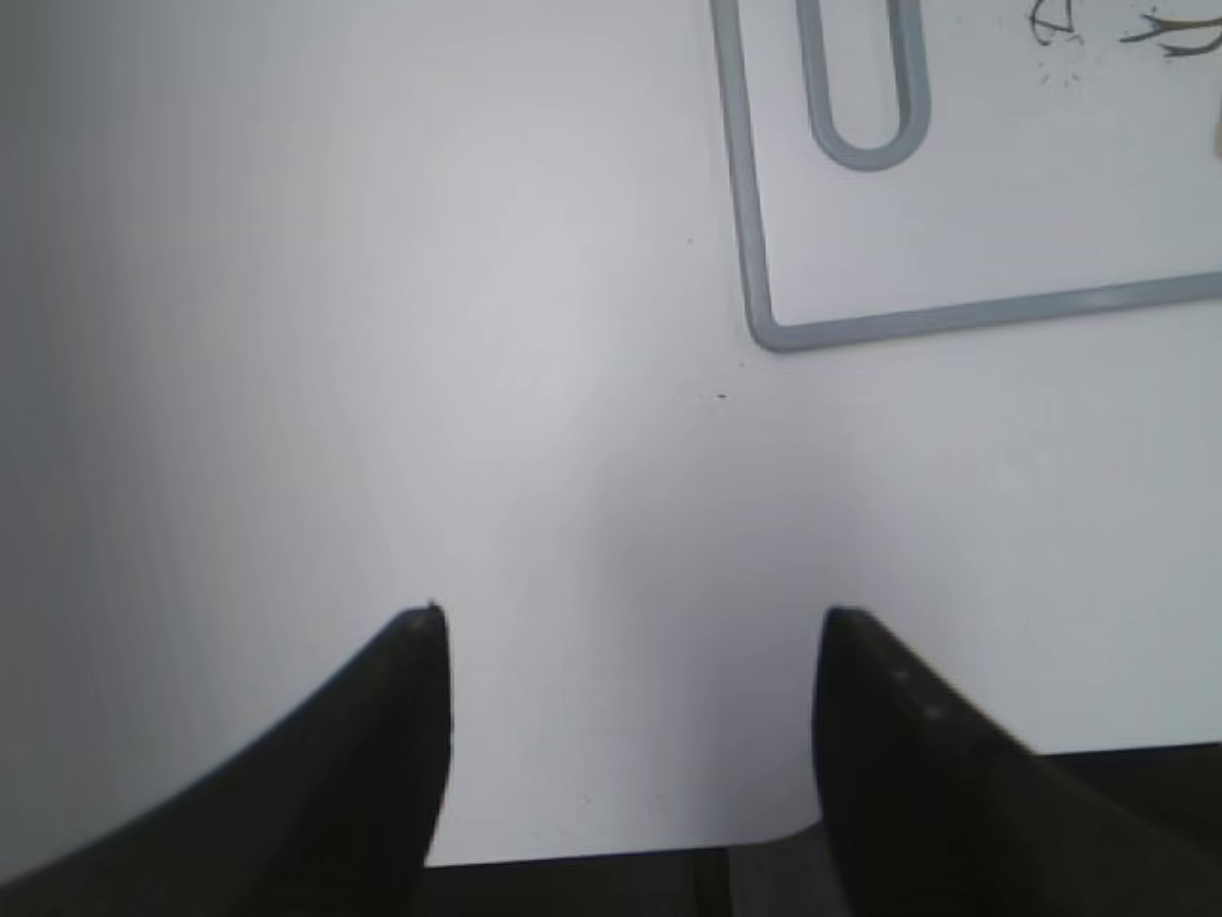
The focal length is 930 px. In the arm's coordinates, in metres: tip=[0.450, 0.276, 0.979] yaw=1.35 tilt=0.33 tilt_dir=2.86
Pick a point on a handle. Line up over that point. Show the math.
Handle: at (909, 58)
Spot straight below the gripper: (610, 504)
Error right in the image ≈ 0.096 m
Error up in the image ≈ 0.151 m
Image right, in the arm's axes = (cos(yaw), sin(yaw)) = (cos(1.35), sin(1.35)) = (0.219, 0.976)
Image up, in the arm's axes = (-sin(yaw), cos(yaw)) = (-0.976, 0.219)
Move = error right · image right + error up · image up = 0.096 · (0.219, 0.976) + 0.151 · (-0.976, 0.219) = (-0.126, 0.127) m
New position = tip + move = (0.450, 0.276) + (-0.126, 0.127) = (0.324, 0.403) m
Length of the move = √((-0.126)² + 0.127²) = 0.179 m
Already lined up (within 0.02 m)? 0.179 ≥ 0.02, so no
